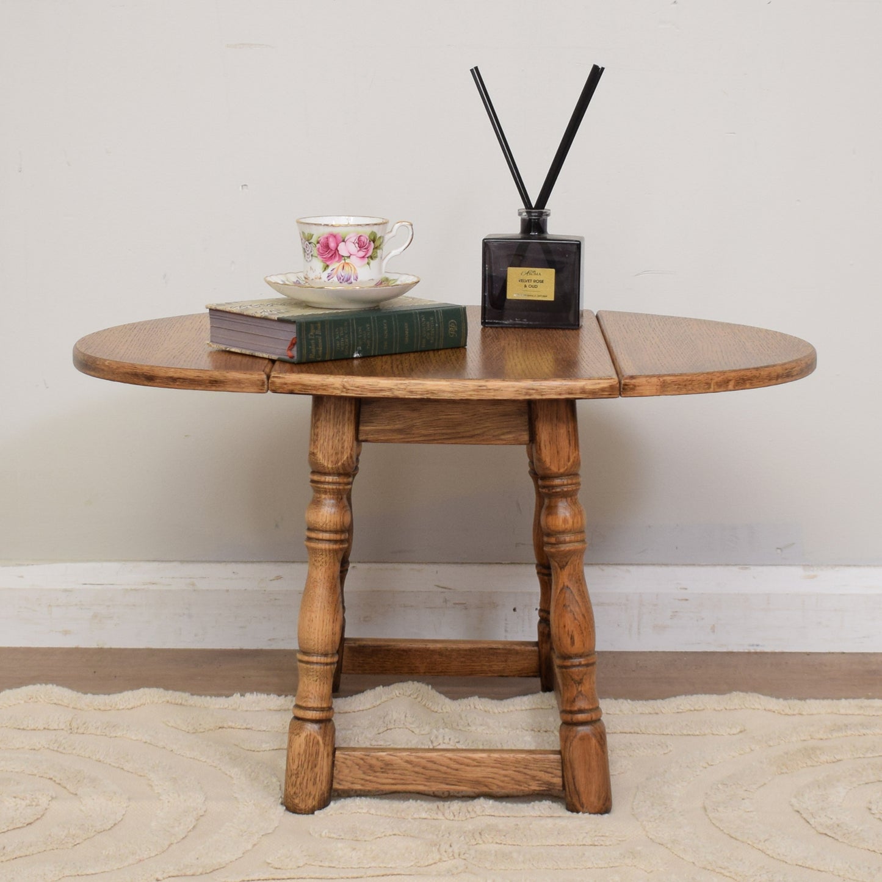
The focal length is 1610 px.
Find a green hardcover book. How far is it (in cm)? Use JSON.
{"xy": [334, 329], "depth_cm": 135.5}
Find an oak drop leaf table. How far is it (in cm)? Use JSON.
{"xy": [455, 412], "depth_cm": 142.2}
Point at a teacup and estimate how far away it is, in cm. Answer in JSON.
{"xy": [348, 249], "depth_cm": 142.6}
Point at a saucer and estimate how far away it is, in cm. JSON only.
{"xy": [341, 292], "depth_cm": 139.6}
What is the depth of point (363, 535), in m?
1.877
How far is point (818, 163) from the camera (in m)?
1.779
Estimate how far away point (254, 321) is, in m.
1.364
